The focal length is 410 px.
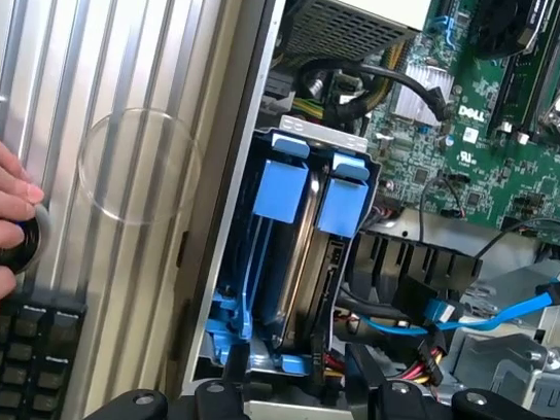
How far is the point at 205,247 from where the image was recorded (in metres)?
0.175

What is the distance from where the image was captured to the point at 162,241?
0.342 metres

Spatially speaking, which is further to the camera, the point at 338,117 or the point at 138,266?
the point at 138,266

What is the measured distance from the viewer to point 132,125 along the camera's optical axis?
0.321 meters

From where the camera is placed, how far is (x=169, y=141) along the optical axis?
0.329 m

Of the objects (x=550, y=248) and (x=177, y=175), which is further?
(x=550, y=248)

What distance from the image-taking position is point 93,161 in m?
0.319

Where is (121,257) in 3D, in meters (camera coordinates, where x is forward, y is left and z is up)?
(0.337, 0.133, -0.040)

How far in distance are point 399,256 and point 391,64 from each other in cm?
12.8

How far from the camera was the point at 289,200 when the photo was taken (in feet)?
0.628

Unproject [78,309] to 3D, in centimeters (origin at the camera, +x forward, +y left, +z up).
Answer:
(32.3, 16.3, -8.0)

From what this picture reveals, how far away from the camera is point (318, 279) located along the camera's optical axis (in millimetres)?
208

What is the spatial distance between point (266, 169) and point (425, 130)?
0.209m

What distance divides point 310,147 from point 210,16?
187mm

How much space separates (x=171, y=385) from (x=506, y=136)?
338 mm

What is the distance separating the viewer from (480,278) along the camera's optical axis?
0.409 metres

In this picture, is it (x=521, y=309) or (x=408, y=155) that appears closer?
(x=521, y=309)

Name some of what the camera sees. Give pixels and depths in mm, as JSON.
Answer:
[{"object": "disk", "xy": [294, 269], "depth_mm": 205}]
